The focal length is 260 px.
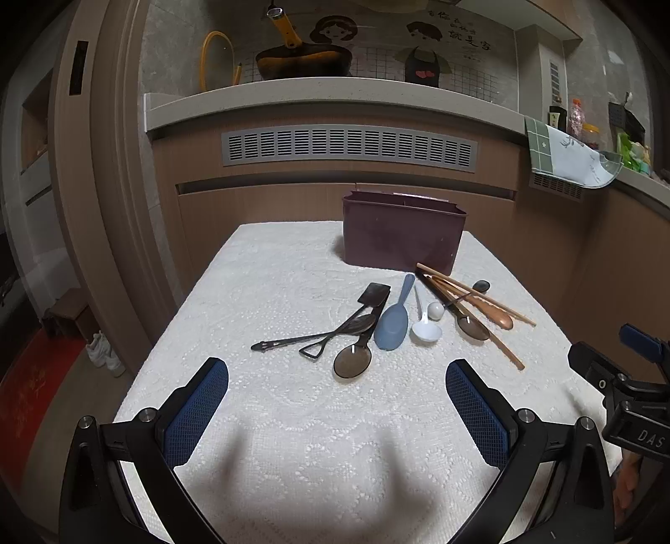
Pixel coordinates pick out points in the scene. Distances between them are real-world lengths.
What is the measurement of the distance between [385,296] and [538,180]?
0.61 m

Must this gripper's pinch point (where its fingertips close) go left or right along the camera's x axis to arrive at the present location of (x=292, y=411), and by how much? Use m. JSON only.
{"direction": "left", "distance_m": 0.036}

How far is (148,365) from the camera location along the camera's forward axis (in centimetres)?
21.2

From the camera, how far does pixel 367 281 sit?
14.43 inches

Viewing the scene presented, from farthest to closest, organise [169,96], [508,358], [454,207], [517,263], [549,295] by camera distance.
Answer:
[549,295]
[517,263]
[169,96]
[454,207]
[508,358]

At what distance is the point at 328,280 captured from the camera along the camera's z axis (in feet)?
1.20

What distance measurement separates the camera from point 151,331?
0.58 m

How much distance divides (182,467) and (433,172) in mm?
650

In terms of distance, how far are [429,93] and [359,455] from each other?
1.983ft

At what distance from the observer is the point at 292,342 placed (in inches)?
10.34

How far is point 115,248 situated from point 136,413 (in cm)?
48.7

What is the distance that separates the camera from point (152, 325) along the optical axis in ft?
1.88

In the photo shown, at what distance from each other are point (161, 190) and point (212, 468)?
0.63m

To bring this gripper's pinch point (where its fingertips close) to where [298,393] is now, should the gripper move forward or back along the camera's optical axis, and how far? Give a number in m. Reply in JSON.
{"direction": "forward", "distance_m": 0.077}

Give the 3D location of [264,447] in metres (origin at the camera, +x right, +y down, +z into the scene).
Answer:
(-0.054, 0.125, 0.161)

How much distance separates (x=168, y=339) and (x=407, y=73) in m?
1.21

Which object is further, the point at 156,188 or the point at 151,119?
the point at 156,188

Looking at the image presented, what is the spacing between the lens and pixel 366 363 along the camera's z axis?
229 millimetres

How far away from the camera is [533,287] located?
0.69 meters

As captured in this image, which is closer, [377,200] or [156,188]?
[377,200]

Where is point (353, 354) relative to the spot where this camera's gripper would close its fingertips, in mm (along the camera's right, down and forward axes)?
(17, 34, 109)

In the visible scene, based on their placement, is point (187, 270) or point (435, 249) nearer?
point (435, 249)

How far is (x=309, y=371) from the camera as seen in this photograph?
0.23 meters

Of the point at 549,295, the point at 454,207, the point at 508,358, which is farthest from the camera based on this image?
the point at 549,295

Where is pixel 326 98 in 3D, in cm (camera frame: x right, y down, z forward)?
(-1.8, -36.7, 41.5)

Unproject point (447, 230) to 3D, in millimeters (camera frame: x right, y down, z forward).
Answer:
(162, -76, 344)

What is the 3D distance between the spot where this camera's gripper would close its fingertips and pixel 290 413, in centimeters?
10.1
